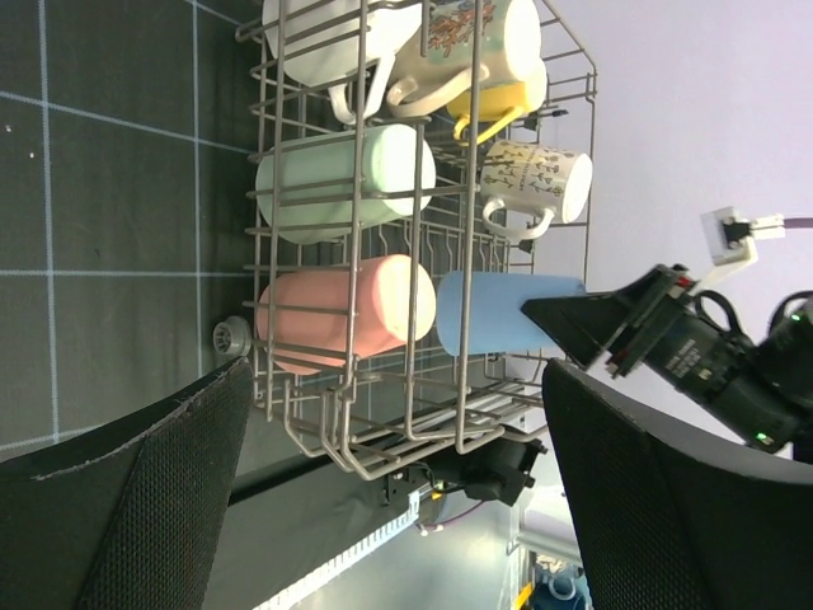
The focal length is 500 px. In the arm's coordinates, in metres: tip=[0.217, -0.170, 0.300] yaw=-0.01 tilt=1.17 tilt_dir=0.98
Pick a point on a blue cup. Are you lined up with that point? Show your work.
Blue cup: pixel (501, 327)
Spot straight below the gripper: (45, 336)
Offset right in the image: about 0.294 m
Offset up in the image: about 0.003 m
Image right, in the arm's axes = (cos(yaw), sin(yaw)) = (cos(-0.01), sin(-0.01)) = (1.000, -0.010)
Image up, in the arm's axes = (-sin(yaw), cos(yaw)) = (0.010, 1.000)
Move = offset right * image right + offset up * image up = 0.294 * (1.000, -0.010) + 0.003 * (0.010, 1.000) = (0.294, 0.000) m
Target = tip + move = (0.217, -0.170) + (0.294, 0.000) = (0.511, -0.170) m
Length of the move = sqrt(0.294^2 + 0.000^2) = 0.294 m
Lined up (within 0.02 m)? 0.294 >= 0.02, so no
